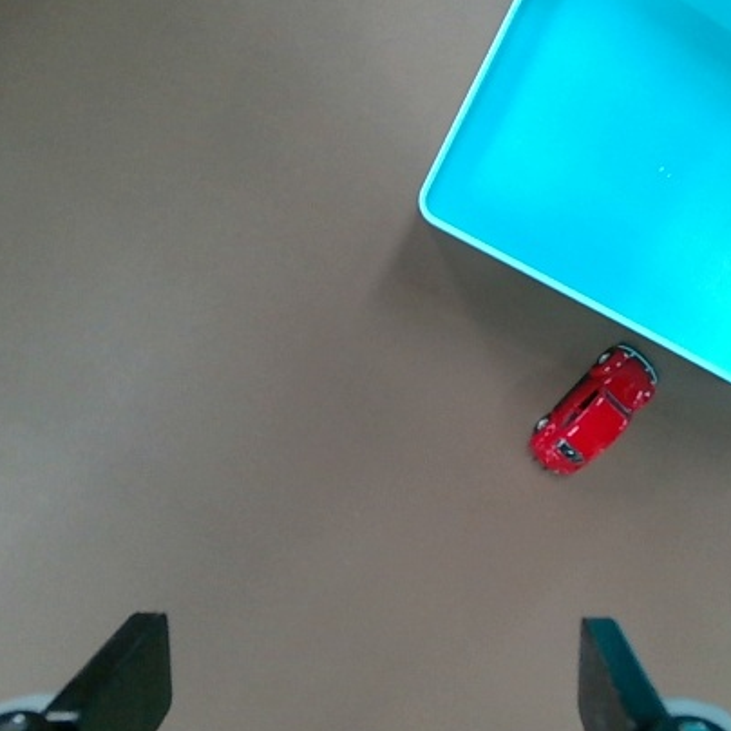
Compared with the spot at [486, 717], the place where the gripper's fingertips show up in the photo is higher.
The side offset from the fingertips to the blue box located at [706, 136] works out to 8in right.
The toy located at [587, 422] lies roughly 11in from the fingertips.
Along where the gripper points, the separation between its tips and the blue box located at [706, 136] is 12in.
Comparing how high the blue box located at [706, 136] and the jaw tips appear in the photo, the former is higher.
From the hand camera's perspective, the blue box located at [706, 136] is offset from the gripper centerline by 7in up.
